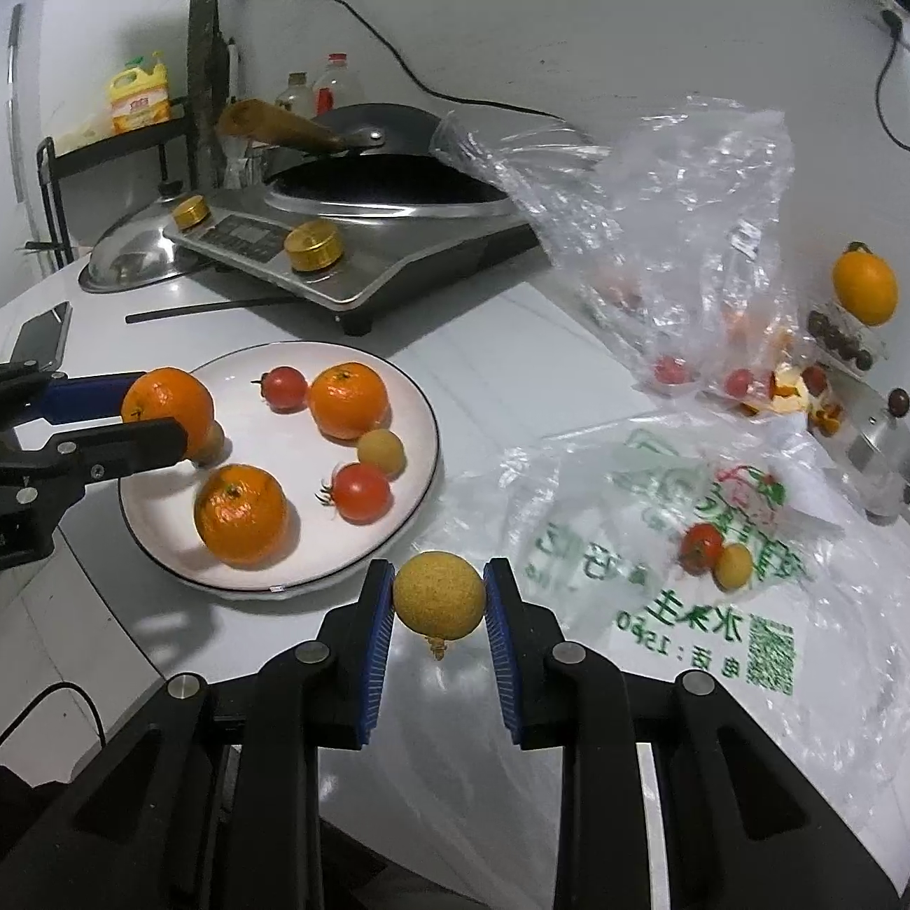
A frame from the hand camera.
Tell me the width of the yellow fruit at x=439, y=596 in the real world. (Unit: centimeters) Return JSON. Answer: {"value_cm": 2.5}
Camera-to-yellow fruit at x=439, y=596 range (centimeters)? Return JSON. Answer: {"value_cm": 10.9}
Work out how far the tomato at x=700, y=547 is from the yellow fruit at x=439, y=596. (Unit: centimeters) Return JSON. Answer: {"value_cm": 17.4}
What's the distance to the tomato at x=700, y=547 from the camera position (centimeters)? Return JSON. Answer: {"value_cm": 20.3}
How far away does the plate at x=406, y=393 sit from the point where this was shot (centimeters)? Return JSON. Answer: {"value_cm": 25.1}
